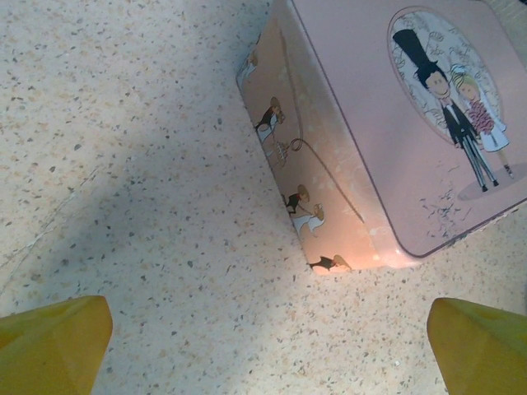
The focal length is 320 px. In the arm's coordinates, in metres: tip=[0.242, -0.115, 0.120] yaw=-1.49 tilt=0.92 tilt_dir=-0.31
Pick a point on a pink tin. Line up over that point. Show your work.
Pink tin: pixel (395, 123)
Where the gripper would land: (184, 315)
Error right in the picture ≈ 0.093 m
Error up in the picture ≈ 0.105 m
Picture right, in the arm's axes = (cos(yaw), sin(yaw)) = (cos(-1.49), sin(-1.49)) = (0.081, -0.997)
Picture up, in the arm's axes = (-sin(yaw), cos(yaw)) = (0.997, 0.081)
Move = error right × picture right + error up × picture up = 0.093 × (0.081, -0.997) + 0.105 × (0.997, 0.081) = (0.112, -0.084) m
Target = tip + move = (0.242, -0.115) + (0.112, -0.084) = (0.354, -0.199) m
Distance to move = √(0.112² + (-0.084)²) = 0.140 m
Lined up to begin with (within 0.02 m)? 0.140 ≥ 0.02, so no
